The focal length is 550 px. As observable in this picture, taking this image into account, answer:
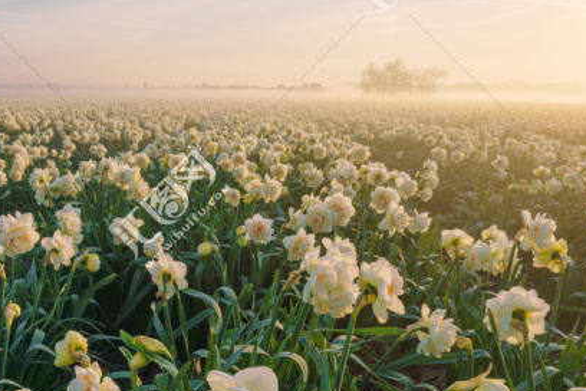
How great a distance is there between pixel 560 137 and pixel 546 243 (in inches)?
700

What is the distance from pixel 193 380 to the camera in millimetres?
2830

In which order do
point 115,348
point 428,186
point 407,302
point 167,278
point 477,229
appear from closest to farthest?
point 167,278, point 115,348, point 407,302, point 428,186, point 477,229

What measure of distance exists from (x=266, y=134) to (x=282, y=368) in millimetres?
11074

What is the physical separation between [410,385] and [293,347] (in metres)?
0.99

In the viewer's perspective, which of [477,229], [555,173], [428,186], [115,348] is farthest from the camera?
[555,173]

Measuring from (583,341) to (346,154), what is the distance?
6427mm

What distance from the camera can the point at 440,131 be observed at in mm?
16498

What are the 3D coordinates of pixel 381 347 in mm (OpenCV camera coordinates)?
(635, 1182, 4500)

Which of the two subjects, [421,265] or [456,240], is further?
[421,265]

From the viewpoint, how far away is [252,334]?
10.4ft

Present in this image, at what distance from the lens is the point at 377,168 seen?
6405 millimetres

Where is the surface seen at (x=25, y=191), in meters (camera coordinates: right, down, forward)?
(-3.96, -0.05, 7.52)

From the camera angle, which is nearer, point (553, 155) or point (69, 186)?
point (69, 186)

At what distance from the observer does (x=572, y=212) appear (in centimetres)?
822

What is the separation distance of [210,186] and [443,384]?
12.0 ft

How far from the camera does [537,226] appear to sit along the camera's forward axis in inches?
144

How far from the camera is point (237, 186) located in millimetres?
7169

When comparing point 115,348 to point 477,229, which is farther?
point 477,229

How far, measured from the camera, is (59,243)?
3.06 metres

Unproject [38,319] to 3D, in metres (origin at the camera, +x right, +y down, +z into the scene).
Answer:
(-1.73, 0.85, 3.45)

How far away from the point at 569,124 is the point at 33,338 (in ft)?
82.7

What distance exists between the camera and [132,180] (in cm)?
510
